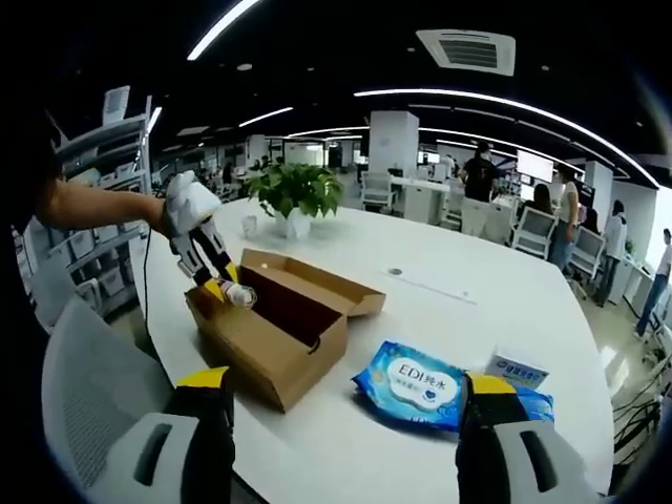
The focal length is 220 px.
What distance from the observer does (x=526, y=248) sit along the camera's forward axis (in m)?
1.872

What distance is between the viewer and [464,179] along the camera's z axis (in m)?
2.397

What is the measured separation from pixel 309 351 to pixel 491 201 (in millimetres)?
3081

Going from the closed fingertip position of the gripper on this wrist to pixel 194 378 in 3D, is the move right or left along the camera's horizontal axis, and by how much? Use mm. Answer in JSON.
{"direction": "left", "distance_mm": 84}

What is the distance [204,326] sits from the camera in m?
0.332

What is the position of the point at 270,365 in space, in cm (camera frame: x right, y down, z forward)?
(-12.5, 16.0, 33.2)

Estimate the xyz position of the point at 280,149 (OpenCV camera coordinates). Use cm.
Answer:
(-181.8, -337.6, 542.0)

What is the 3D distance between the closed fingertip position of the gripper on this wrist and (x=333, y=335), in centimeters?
18.8

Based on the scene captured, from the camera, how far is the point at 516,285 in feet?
1.882

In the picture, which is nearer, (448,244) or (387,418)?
(387,418)

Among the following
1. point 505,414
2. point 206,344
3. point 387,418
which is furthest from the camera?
point 206,344

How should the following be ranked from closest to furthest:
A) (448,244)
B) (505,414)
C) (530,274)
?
(505,414) < (530,274) < (448,244)

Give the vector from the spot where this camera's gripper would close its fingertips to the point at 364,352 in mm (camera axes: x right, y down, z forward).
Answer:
(23, 90, 246)

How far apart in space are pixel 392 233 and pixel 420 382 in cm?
74.0

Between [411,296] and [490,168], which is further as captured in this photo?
[490,168]

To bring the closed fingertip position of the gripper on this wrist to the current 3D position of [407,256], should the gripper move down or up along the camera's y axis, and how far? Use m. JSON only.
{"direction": "up", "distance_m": 0.099}

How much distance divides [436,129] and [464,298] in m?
6.241

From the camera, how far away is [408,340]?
15.64 inches

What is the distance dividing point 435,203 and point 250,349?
333.1cm

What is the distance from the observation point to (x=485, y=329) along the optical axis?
16.15 inches

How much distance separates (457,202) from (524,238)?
43.45 inches

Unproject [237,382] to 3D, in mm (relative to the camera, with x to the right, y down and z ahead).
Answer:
(-174, 183, 296)

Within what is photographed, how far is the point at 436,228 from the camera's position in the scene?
1047 millimetres

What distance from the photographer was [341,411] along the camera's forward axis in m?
0.271

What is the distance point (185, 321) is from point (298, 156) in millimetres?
6137

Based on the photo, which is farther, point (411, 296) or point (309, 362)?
point (411, 296)

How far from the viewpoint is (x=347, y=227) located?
1006mm
